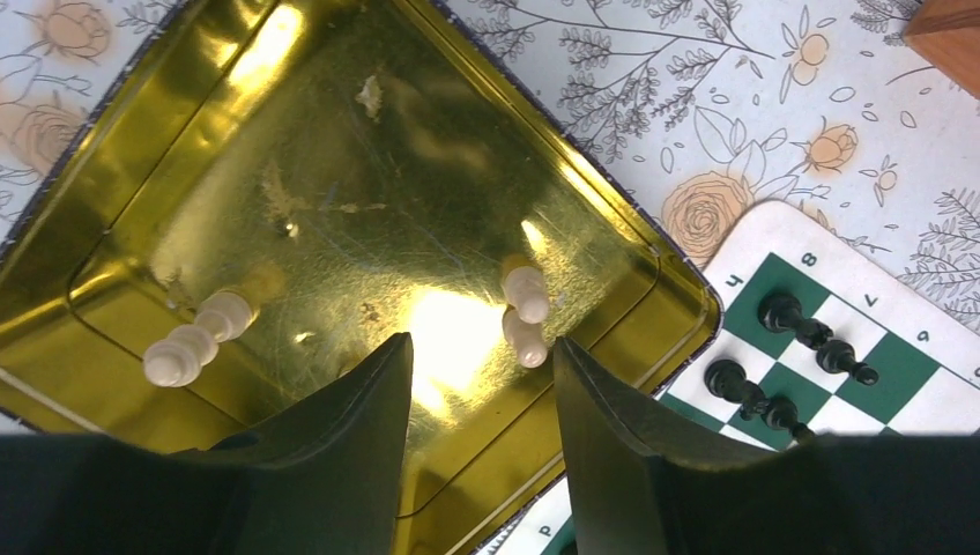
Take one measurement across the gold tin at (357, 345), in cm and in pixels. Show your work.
Physical size ≈ 17.0 cm
Edge pixels: (112, 100), (519, 507)
Size in the image = √((519 - 112)² + (507 - 100)²) = 576 px
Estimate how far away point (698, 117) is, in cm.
18.5
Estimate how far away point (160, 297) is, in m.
0.188
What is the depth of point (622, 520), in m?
0.073
